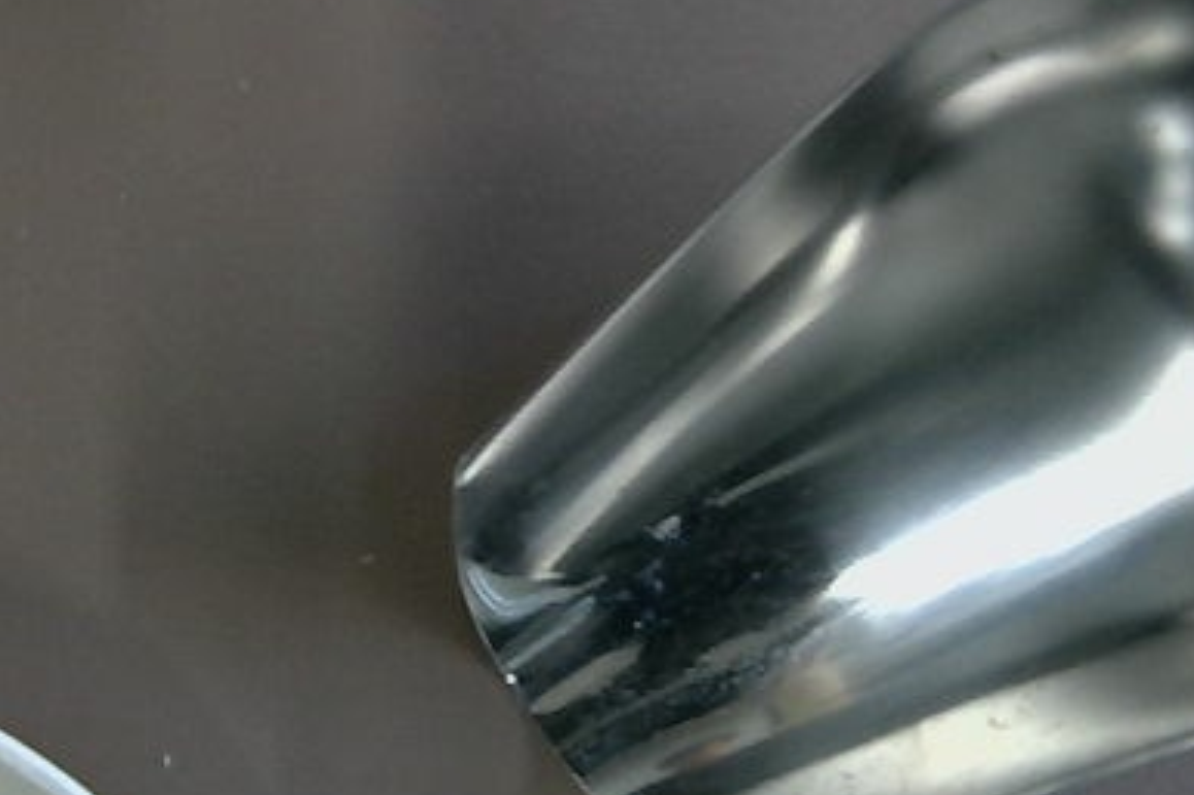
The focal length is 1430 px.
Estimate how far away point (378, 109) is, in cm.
23.1
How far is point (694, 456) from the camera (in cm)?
20.4
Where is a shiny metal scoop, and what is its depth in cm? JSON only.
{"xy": [1031, 443], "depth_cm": 20.1}
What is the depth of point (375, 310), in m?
0.228
